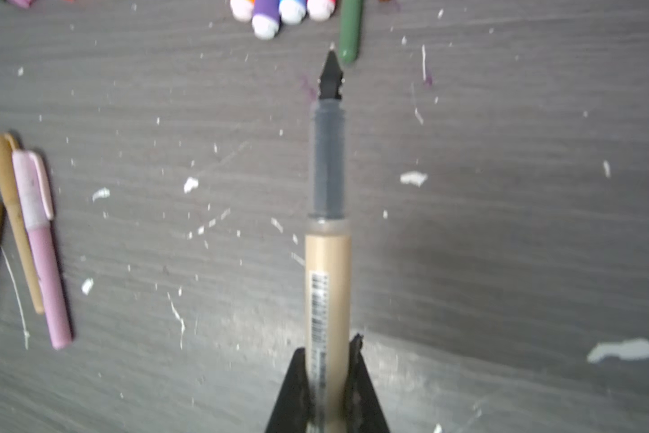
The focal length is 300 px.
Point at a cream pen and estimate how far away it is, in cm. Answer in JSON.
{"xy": [328, 231], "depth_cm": 7.3}
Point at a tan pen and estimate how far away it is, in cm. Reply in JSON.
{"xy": [2, 143], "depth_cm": 23.3}
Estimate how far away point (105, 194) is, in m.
0.21
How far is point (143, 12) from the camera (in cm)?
21.4
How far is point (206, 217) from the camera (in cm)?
18.8
